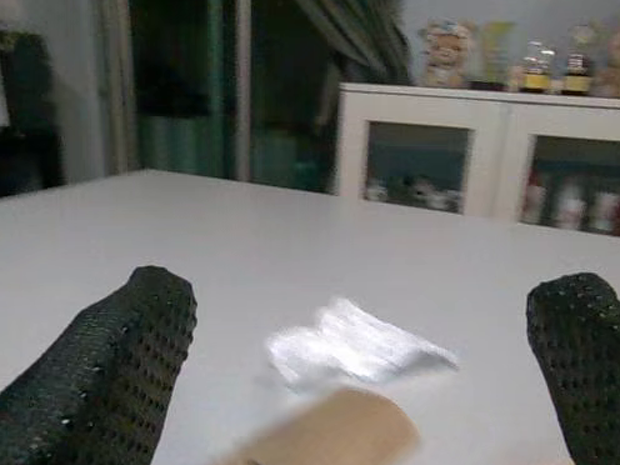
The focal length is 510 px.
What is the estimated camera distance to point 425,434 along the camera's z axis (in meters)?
0.277

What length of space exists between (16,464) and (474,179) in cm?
106.9

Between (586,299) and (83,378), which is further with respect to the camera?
(586,299)

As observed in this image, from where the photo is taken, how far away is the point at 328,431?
27.5 centimetres

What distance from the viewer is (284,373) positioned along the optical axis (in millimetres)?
331

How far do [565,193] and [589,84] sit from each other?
1.015ft

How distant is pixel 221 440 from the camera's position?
0.870 feet

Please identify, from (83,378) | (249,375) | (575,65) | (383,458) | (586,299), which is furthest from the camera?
(575,65)

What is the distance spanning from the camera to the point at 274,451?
0.256m

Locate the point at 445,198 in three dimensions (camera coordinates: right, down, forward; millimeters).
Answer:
(300, -75, 1106)

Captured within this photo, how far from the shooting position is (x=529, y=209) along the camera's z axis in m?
1.058

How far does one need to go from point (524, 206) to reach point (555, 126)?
0.573 ft

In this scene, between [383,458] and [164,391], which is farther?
[383,458]

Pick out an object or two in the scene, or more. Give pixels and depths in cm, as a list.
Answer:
- crumpled white wrapper (353, 344): 36.7 cm

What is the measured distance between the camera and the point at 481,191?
1.046 m

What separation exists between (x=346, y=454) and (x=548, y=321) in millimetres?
195

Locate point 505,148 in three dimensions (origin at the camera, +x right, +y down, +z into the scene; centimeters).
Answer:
(39.5, -17.0, 100.7)

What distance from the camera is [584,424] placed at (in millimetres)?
79
